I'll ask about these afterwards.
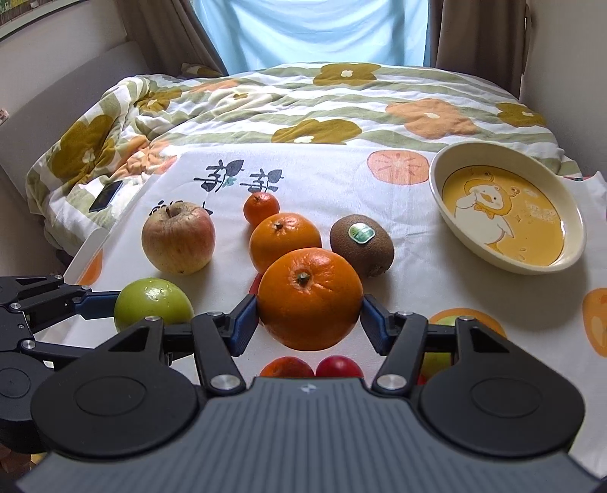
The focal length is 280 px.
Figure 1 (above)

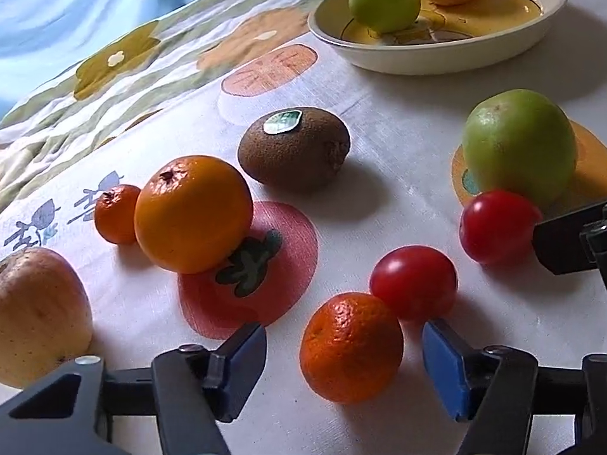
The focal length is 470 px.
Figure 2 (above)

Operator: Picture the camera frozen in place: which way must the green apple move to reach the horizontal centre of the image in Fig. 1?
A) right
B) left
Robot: A)
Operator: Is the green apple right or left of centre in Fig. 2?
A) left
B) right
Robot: B)
